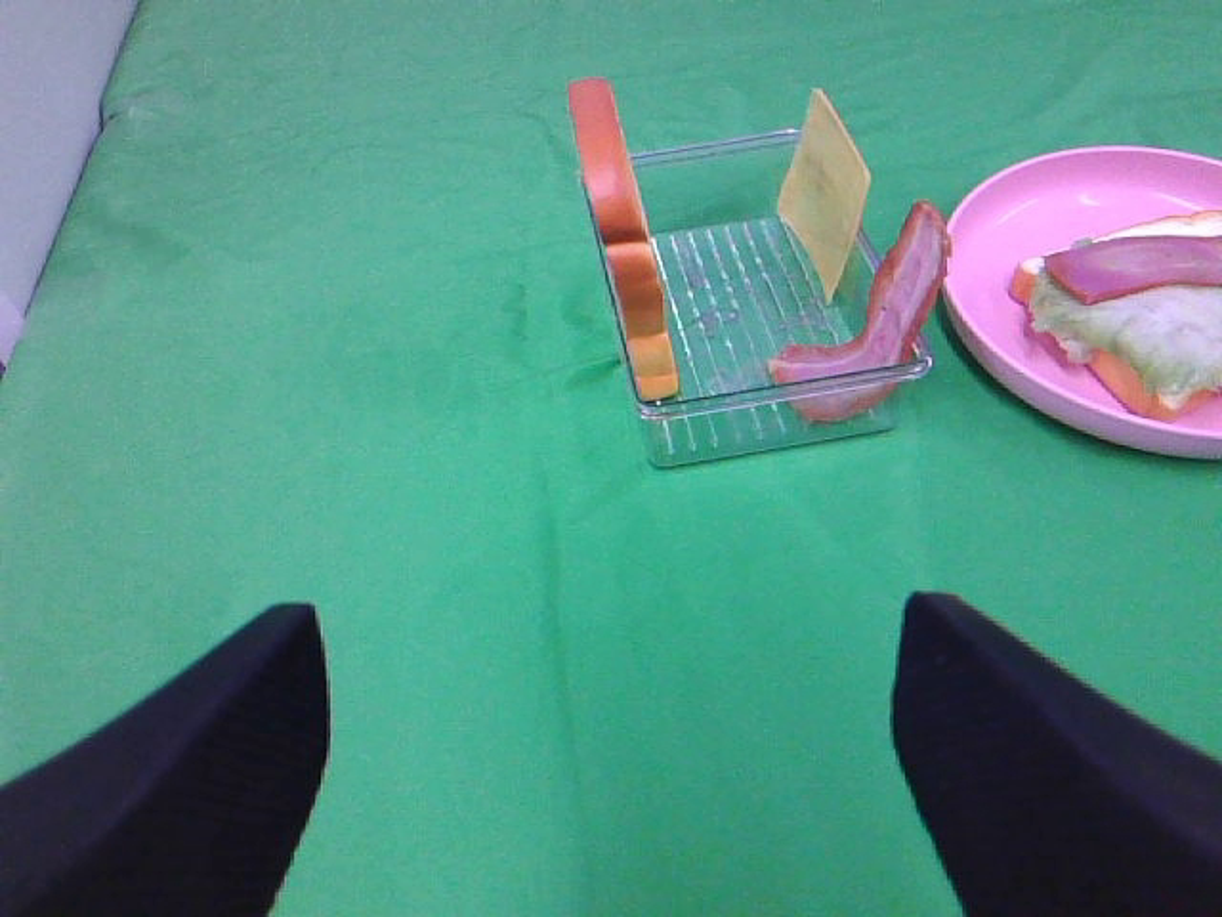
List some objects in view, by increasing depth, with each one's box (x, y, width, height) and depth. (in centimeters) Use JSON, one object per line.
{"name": "orange bread slice", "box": [569, 78, 111, 323], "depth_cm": 39.0}
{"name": "red bacon slice", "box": [769, 201, 182, 221], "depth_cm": 42.7}
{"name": "sandwich", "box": [1010, 210, 212, 212], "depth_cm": 43.7}
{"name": "orange bread slice", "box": [1008, 210, 214, 212], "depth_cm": 43.9}
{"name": "red bacon slice", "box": [1044, 235, 178, 69], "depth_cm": 45.5}
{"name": "yellow cheese slice", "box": [777, 90, 94, 210], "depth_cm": 50.5}
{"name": "pink plate", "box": [945, 145, 277, 313], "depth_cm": 53.1}

